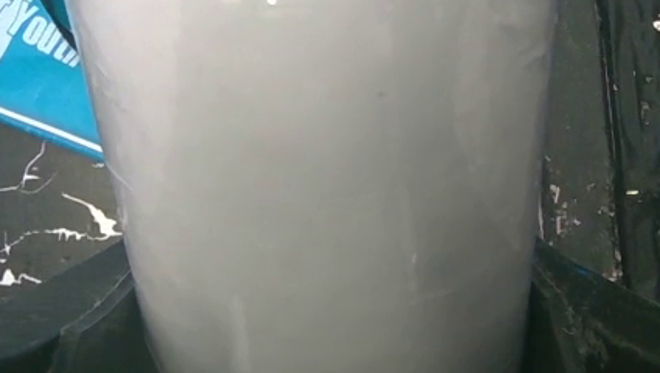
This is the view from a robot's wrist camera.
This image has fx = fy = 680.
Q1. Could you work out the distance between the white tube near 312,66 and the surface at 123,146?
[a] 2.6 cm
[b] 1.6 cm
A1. a

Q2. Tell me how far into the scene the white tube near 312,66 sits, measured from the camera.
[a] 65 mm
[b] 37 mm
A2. a

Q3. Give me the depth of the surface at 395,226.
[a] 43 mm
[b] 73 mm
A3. b

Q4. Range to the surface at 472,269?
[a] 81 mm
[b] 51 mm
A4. a

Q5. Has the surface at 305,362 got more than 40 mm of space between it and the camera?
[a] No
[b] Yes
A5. b

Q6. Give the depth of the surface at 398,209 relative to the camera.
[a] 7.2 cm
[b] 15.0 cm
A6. a

